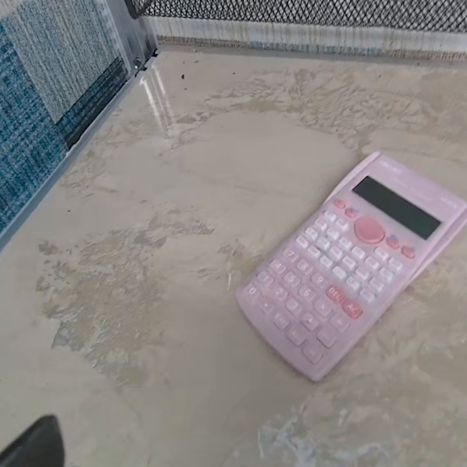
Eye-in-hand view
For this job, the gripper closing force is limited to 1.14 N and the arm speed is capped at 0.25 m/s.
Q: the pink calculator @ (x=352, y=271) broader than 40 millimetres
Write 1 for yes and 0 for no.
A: 1
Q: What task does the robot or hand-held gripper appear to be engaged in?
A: The gripper appears to be approaching a calculator, possibly to pick it up or move it.
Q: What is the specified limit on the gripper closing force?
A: 1.14 N
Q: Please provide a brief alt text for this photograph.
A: Pink calculator on a mottled beige surface
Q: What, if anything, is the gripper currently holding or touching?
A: Nothing visible
